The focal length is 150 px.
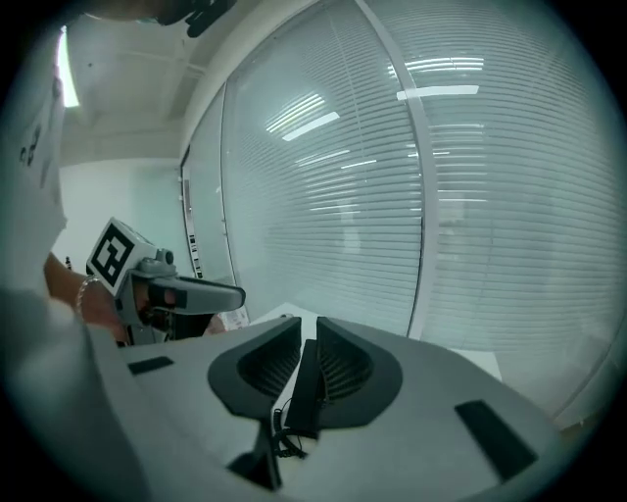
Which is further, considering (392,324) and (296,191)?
(296,191)

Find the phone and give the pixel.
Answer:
(302,392)

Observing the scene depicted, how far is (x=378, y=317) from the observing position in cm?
45.7

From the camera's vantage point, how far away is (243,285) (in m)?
0.958

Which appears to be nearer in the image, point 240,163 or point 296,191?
point 296,191

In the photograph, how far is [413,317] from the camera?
348 millimetres

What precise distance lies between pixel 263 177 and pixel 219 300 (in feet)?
2.127

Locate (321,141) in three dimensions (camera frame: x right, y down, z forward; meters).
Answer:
(0.026, -0.367, 0.447)

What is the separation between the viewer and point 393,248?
0.396m

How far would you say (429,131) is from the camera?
0.259m

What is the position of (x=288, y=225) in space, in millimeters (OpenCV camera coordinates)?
(-107, -96, 610)

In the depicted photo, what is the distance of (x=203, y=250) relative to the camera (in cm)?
141.4

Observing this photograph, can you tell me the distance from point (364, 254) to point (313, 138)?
1.459ft

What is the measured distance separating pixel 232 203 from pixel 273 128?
0.507 m

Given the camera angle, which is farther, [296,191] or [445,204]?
[296,191]

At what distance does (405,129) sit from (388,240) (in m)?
0.316

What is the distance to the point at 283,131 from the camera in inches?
20.61

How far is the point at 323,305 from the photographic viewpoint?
58.5 centimetres
